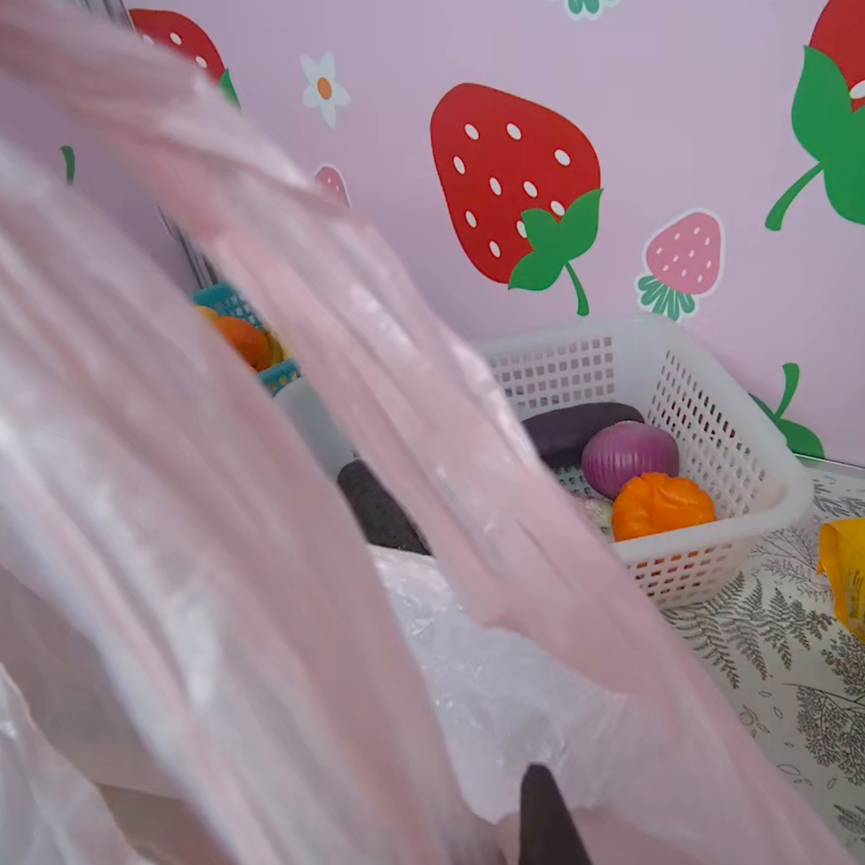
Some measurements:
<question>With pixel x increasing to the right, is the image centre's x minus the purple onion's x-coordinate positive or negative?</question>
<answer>negative</answer>
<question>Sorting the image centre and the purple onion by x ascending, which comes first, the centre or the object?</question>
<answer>the centre</answer>
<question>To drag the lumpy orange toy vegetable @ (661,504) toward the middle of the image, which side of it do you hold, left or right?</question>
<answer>left</answer>
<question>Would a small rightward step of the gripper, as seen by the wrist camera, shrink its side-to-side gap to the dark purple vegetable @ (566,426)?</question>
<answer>yes</answer>
